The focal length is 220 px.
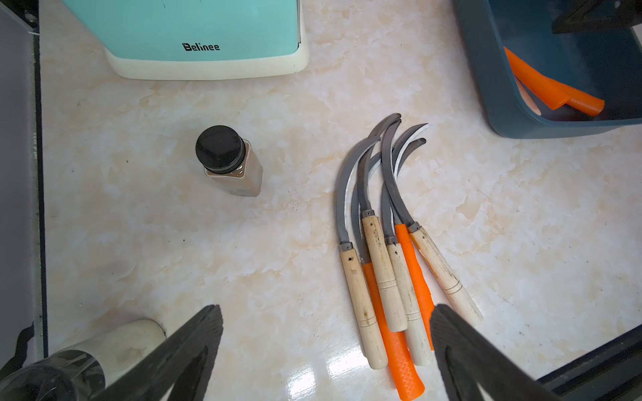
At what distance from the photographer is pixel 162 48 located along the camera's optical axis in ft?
0.919

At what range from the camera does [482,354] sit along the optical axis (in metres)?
0.067

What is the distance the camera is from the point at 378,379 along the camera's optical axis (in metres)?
0.268

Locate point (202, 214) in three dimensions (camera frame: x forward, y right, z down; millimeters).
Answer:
(292, -157, 28)

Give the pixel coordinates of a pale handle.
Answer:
(529, 100)

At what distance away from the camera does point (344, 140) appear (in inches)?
13.32

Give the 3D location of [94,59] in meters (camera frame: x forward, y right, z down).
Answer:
(0.327, -0.335, -0.181)

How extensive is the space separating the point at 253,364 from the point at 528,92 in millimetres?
571

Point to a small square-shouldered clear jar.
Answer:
[231, 166]

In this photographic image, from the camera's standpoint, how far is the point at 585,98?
1.227 ft

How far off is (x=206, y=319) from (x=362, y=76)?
0.376 meters

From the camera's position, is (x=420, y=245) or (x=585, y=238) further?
(x=585, y=238)

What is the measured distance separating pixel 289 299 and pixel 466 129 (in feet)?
1.190

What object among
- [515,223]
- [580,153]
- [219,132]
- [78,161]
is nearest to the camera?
[219,132]

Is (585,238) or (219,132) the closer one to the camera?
(219,132)

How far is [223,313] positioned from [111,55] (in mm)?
339

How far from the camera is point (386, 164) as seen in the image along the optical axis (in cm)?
32.6

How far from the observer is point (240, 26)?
0.268 metres

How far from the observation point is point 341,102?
35.4 centimetres
